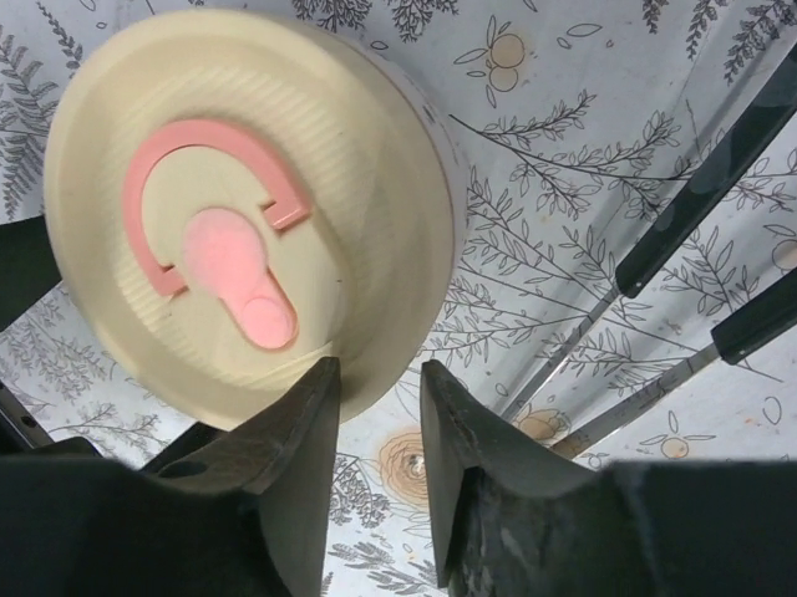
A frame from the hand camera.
how much do we shift the wrist sideways to center the fingers on the cream-lidded bowl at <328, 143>
Answer in millimeters. No need to be exact. Say it as you would aloud. Left twelve millimetres
In the approach direction, what's the distance between the fingertips and the cream-lidded bowl (millimeters)? No need to be exact. Say it as you would aloud. Twenty-seven millimetres
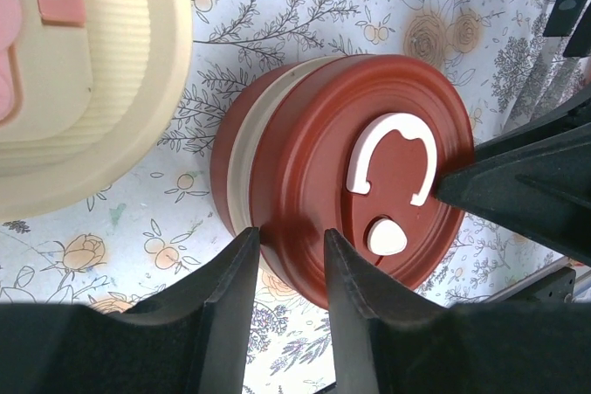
how much do we shift the wrist sideways to center the fingers on the cream-lidded bowl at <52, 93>
Answer in millimeters. No need to be exact. Say it as you would aloud. Left sixty-seven millimetres
In the approach direction, what's the distance between the fingertips and the cream-lidded bowl (millimeters)? No need to be exact. Say it as you would aloud. Six millimetres
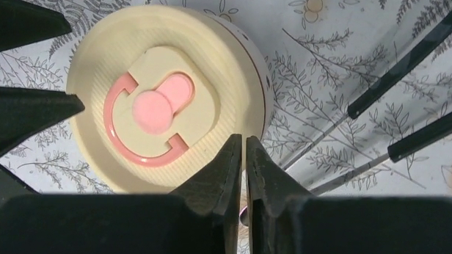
how much do we shift the wrist sideways to center the fingers on the cream-lidded bowl at <169, 79>
Answer in millimeters. No need to be exact. Say it as you would aloud. Left thirty-eight millimetres
In the approach direction, what's the distance between the fingertips and the cream-lidded bowl at <169, 79> (millimeters)? No need to be exact. Say it as you would aloud. Thirty-three millimetres
